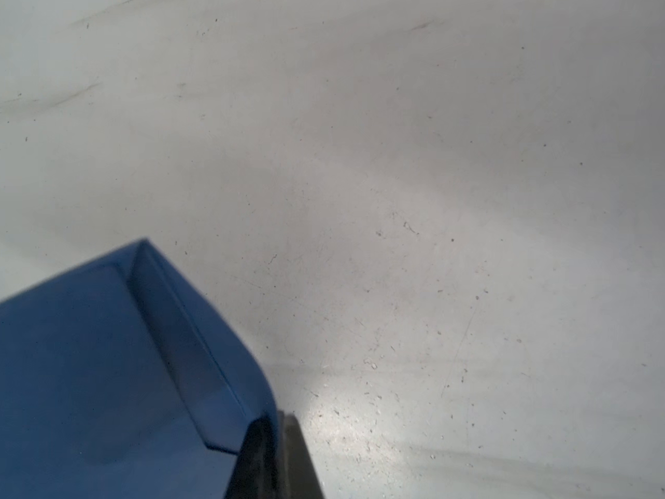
Tell me how far into the scene the point at (247, 128) sits, measured from the camera. Measure in cm.
23.3cm.
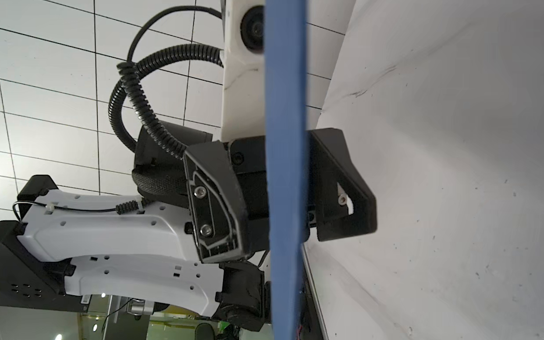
Tell me how far into the scene the point at (502, 221) sits, measured from the camera. Measure in cm.
18.7cm.
